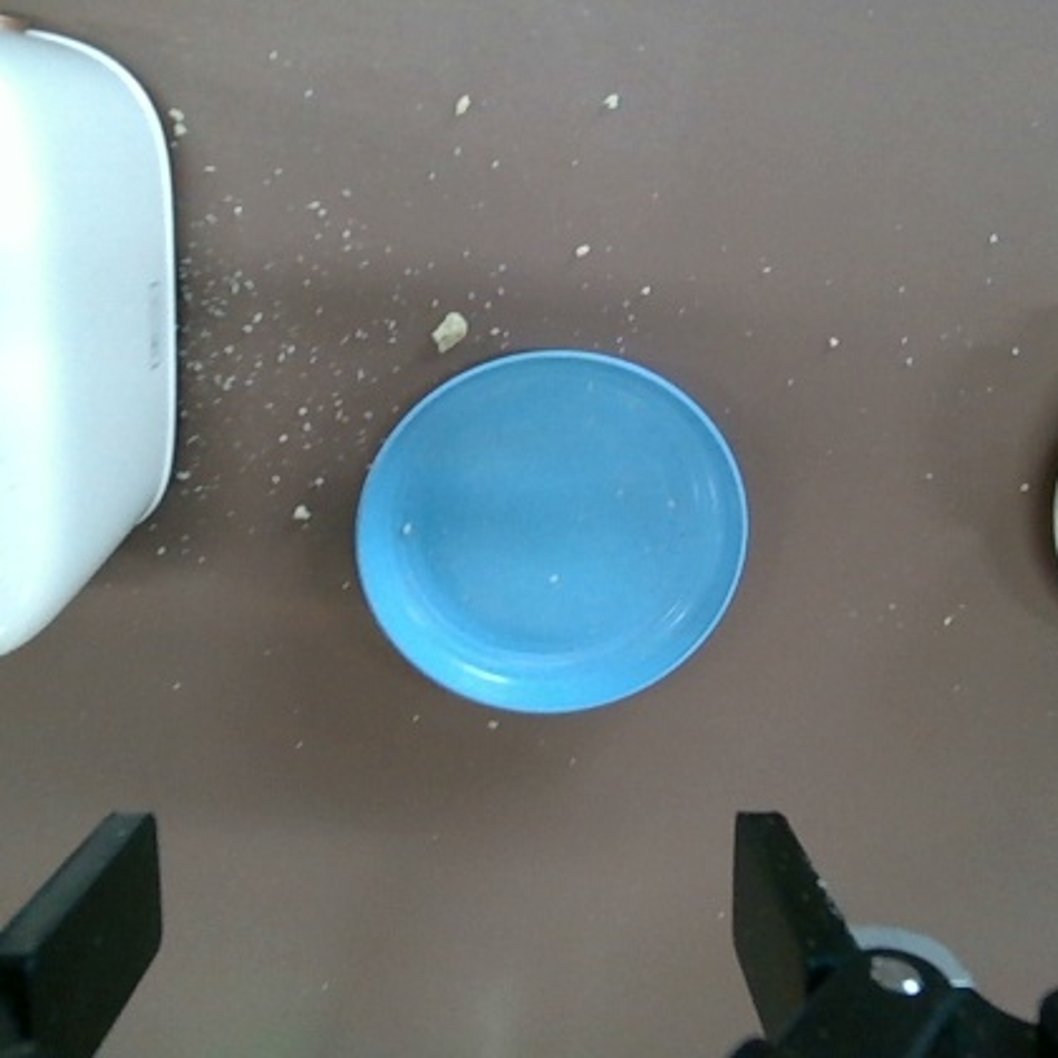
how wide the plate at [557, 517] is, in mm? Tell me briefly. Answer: From the image, the width of the plate at [557, 517] is estimated at 197mm.
